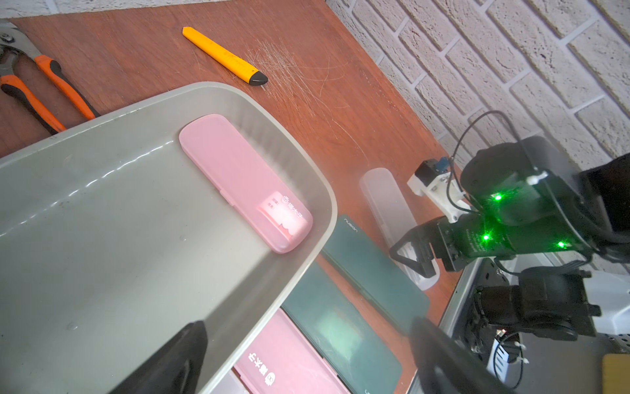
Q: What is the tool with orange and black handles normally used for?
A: It is used for gripping and turning things.
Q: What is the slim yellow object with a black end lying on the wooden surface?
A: A utility knife
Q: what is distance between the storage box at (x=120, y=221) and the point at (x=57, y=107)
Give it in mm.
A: 161 millimetres
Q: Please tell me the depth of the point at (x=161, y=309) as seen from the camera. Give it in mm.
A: 236 millimetres
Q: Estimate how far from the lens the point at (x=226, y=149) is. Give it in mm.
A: 307 millimetres
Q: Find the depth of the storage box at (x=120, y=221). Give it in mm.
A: 249 millimetres
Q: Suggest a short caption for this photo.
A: Robot workspace with pink and green cases
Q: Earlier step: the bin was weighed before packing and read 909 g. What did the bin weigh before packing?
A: 909 g
